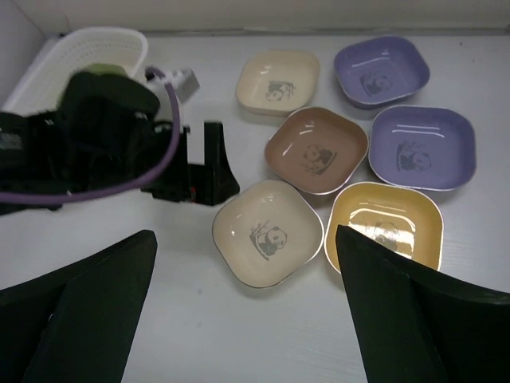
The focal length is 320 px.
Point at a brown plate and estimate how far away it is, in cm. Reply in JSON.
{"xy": [317, 148], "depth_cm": 52.6}
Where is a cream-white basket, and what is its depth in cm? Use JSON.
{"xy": [121, 47], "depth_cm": 65.9}
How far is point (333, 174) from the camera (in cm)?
50.1
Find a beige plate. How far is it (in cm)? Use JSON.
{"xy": [268, 231], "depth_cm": 48.3}
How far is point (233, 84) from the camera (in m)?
0.625
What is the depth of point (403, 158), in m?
0.487
